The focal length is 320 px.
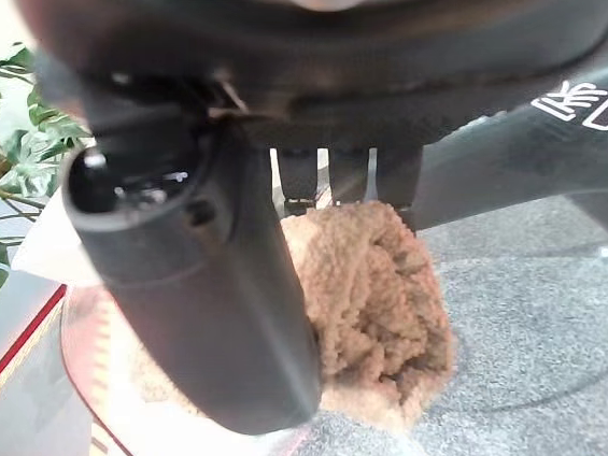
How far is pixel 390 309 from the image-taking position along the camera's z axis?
94mm

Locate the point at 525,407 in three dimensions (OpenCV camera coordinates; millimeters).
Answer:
(257, 208, 359)

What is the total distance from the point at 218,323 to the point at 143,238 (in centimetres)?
2.5

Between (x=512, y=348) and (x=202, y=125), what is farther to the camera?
(x=512, y=348)

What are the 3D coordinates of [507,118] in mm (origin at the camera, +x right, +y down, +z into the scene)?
(112, -60, 176)

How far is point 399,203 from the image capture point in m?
0.114

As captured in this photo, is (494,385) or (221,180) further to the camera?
(494,385)

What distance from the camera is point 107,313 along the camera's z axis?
1.132ft

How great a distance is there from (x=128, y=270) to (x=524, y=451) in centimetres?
45.9

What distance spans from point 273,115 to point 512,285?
49.0 cm

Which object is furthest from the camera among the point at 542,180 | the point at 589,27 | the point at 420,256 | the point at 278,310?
the point at 542,180

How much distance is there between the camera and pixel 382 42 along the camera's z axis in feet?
0.152

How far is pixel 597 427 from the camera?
315 millimetres

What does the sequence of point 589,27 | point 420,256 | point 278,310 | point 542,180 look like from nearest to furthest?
point 589,27, point 278,310, point 420,256, point 542,180

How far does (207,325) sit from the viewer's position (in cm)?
6.9

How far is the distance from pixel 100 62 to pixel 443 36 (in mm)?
49

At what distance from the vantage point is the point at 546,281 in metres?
0.416

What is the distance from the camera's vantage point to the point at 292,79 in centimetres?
5.2

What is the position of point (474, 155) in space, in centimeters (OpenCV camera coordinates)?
(10.6, -4.5, 19.9)

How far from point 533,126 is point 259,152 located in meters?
0.167

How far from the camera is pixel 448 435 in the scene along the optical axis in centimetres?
38.6

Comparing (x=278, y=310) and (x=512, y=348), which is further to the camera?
(x=512, y=348)

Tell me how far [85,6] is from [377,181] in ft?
0.278
